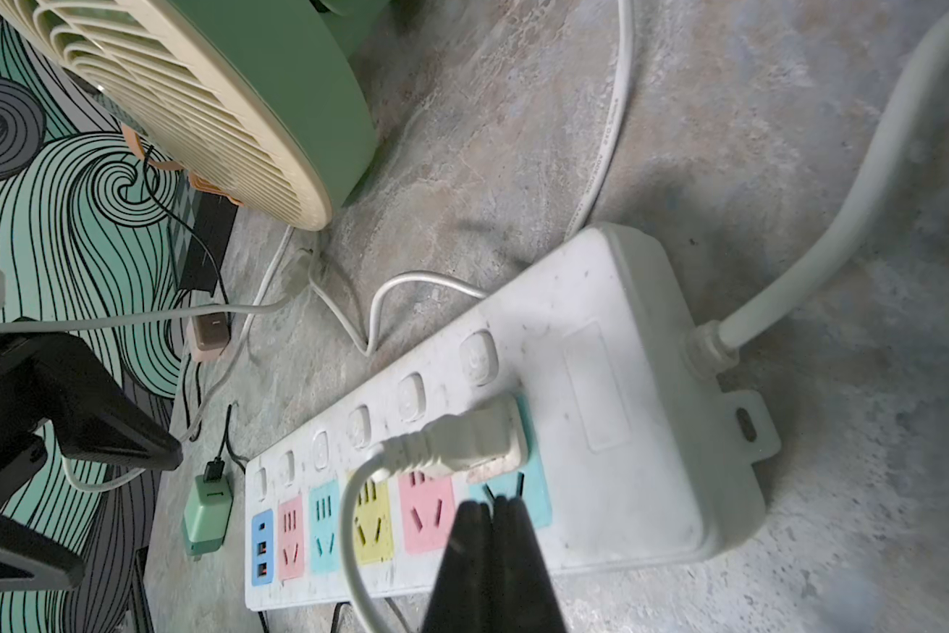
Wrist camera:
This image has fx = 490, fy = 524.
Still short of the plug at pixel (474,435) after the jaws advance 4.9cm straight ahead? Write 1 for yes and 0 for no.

0

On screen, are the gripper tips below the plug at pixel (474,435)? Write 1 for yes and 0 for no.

1

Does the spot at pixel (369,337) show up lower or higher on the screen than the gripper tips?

higher

